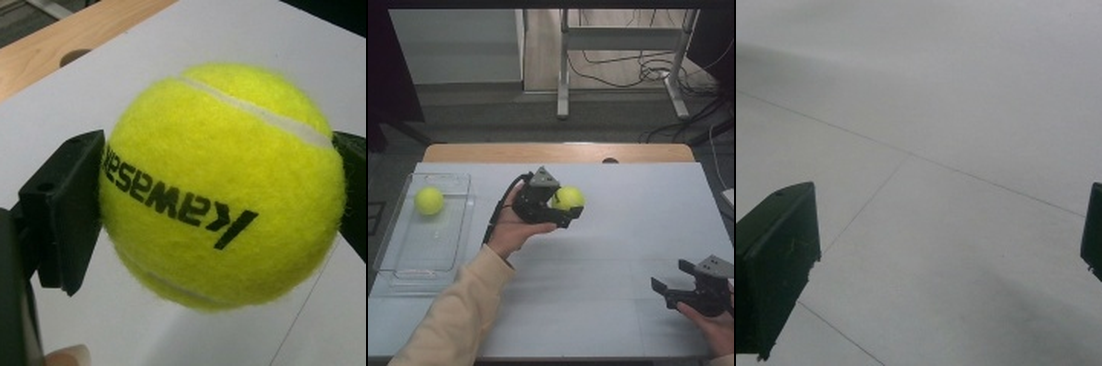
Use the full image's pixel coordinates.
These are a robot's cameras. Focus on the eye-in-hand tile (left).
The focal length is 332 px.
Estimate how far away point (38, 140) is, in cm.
27.6
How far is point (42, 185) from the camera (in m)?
0.079
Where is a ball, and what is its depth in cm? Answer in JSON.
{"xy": [223, 183], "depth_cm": 7.8}
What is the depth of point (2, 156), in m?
0.264
